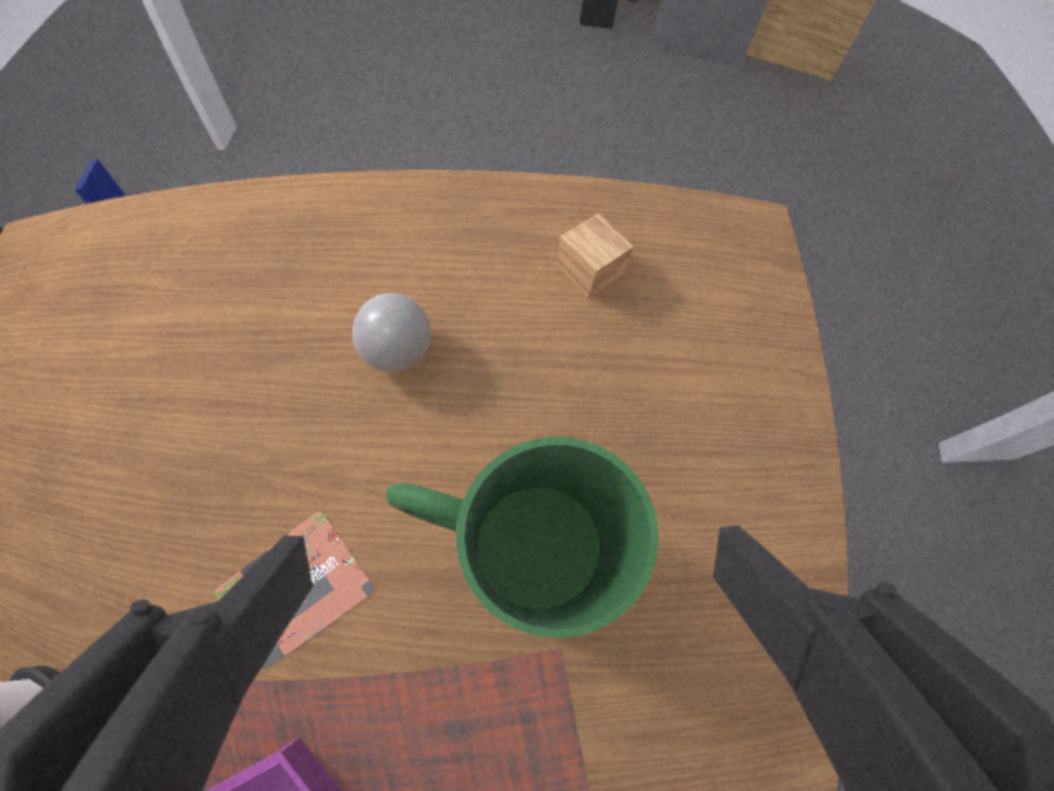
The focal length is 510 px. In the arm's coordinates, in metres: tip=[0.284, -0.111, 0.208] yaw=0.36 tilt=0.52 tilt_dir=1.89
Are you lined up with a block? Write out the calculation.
Block: at (593, 254)
Spot straight below the gripper: (506, 568)
Gap right in the picture ≈ 0.053 m
Gap up in the picture ≈ 0.171 m
Picture right, in the arm's axes = (cos(yaw), sin(yaw)) = (cos(0.36), sin(0.36)) = (0.936, 0.352)
Picture up, in the arm's axes = (-sin(yaw), cos(yaw)) = (-0.352, 0.936)
Move = gap right × picture right + gap up × picture up = 0.053 × (0.936, 0.352) + 0.171 × (-0.352, 0.936) = (-0.011, 0.179) m
Target = tip + move = (0.284, -0.111) + (-0.011, 0.179) = (0.273, 0.068) m
Length of the move = √((-0.011)² + 0.179²) = 0.179 m
Lined up (within 0.02 m)? 0.179 ≥ 0.02, so no
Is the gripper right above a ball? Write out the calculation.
Ball: at (391, 332)
Spot straight below the gripper: (506, 568)
Gap right in the picture ≈ -0.058 m
Gap up in the picture ≈ 0.117 m
Picture right, in the arm's axes = (cos(yaw), sin(yaw)) = (cos(0.36), sin(0.36)) = (0.936, 0.352)
Picture up, in the arm's axes = (-sin(yaw), cos(yaw)) = (-0.352, 0.936)
Move = gap right × picture right + gap up × picture up = -0.058 × (0.936, 0.352) + 0.117 × (-0.352, 0.936) = (-0.095, 0.089) m
Target = tip + move = (0.284, -0.111) + (-0.095, 0.089) = (0.189, -0.022) m
Length of the move = √((-0.095)² + 0.089²) = 0.130 m
Lined up (within 0.02 m)? 0.130 ≥ 0.02, so no
